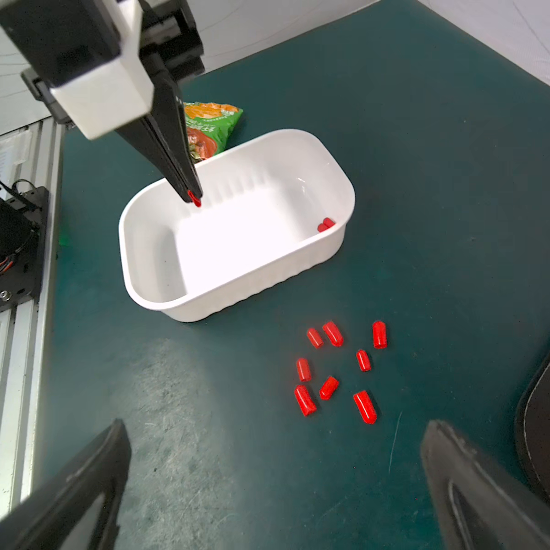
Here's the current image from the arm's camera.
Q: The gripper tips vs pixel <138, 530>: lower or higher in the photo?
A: higher
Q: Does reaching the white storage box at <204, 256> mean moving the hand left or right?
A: left
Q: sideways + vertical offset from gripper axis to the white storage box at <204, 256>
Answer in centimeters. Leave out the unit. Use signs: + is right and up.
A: -8.8, -7.6
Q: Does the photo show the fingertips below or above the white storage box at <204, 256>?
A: below
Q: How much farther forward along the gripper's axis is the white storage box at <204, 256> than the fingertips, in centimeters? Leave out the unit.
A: 29.9
